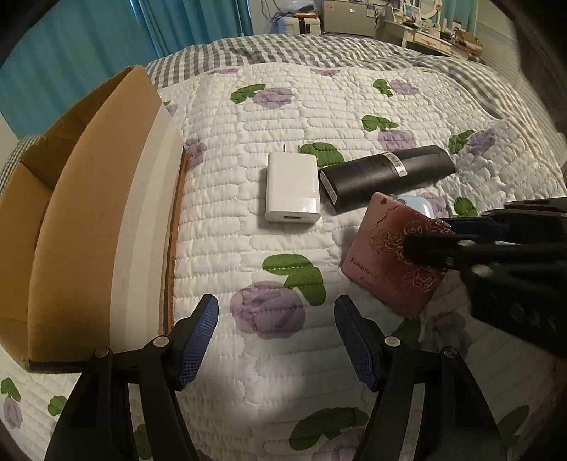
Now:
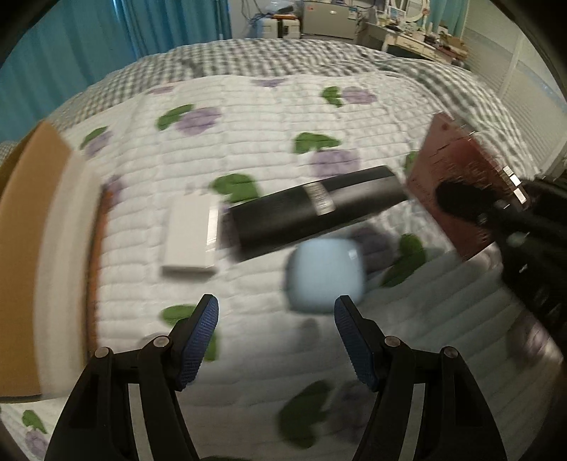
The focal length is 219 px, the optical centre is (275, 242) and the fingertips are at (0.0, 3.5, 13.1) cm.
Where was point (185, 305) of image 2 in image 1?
[286, 254]
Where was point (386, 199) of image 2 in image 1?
[443, 169]
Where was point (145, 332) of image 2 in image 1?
[243, 283]
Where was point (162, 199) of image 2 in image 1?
[252, 159]
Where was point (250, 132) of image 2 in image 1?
[323, 110]
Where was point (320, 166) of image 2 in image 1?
[386, 142]
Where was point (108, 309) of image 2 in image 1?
[194, 263]
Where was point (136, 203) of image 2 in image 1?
[223, 162]
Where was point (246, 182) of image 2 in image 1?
[329, 150]
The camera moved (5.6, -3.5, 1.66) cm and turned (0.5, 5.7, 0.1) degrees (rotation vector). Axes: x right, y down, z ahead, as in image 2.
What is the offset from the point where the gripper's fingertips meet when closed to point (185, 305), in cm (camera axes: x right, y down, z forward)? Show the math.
In image 1: (286, 254)
Lens distortion: too large to triangulate
Depth ≈ 14.0 cm
Right of the camera ≈ -6.3 cm
Down from the camera ≈ 4.4 cm
From the fingertips = (right, down, depth) − fingertips = (-6.3, 4.4, 14.0) − (0.0, 3.5, 13.1) = (-6.3, 0.9, 0.9) cm
Is that point where the fingertips would close? no
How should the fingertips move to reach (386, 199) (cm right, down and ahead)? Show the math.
In image 1: (443, 169)
Lens distortion: too large to triangulate
Depth ≈ 16.0 cm
Right of the camera ≈ 9.1 cm
Down from the camera ≈ -3.6 cm
From the fingertips = (right, down, depth) − fingertips = (9.1, -3.6, 16.0) − (0.0, 3.5, 13.1) = (9.1, -7.1, 2.9) cm
Is that point where the fingertips would close? no
